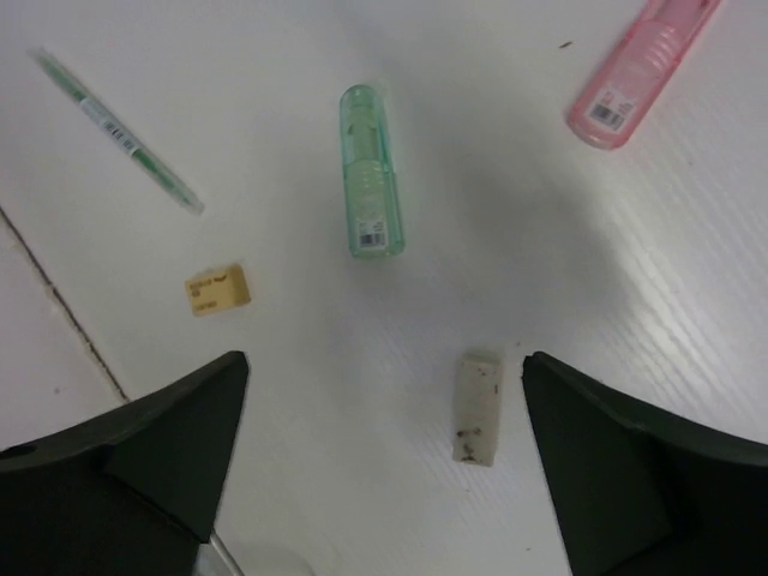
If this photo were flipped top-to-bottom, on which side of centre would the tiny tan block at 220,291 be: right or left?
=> left
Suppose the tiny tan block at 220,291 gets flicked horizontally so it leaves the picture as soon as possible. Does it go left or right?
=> left
